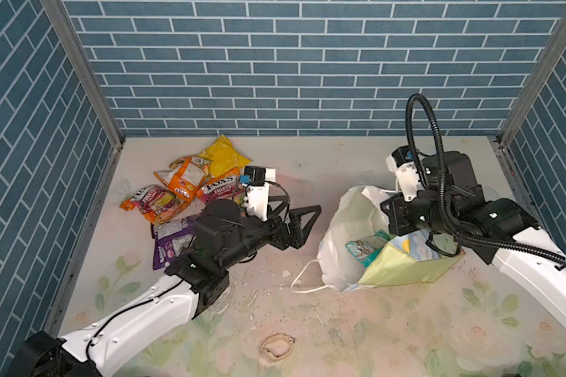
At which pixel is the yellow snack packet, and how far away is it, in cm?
(224, 157), 115.7 cm
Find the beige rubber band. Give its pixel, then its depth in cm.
(268, 357), 82.0 cm
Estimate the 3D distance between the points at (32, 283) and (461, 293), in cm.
94.8
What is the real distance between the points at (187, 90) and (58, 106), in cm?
32.2
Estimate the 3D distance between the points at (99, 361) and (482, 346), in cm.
75.0
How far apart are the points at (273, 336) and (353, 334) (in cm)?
17.1
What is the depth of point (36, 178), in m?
0.889
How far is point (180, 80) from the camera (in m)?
1.137
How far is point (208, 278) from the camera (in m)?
0.610
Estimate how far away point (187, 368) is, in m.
0.825
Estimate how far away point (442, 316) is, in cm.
89.4
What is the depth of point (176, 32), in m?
1.018
